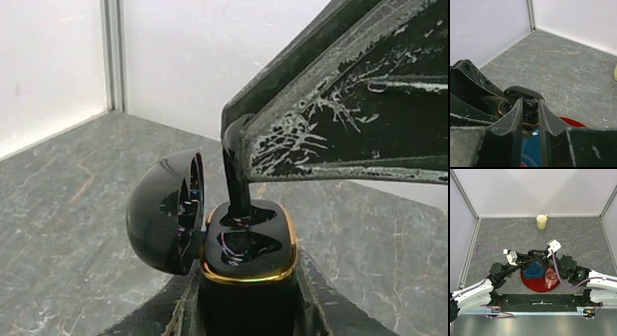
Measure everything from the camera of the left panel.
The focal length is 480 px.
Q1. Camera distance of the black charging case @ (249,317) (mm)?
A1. 105

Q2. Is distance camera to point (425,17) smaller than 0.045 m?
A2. No

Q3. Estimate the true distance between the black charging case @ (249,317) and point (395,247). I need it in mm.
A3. 557

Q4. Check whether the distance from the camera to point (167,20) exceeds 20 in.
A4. Yes

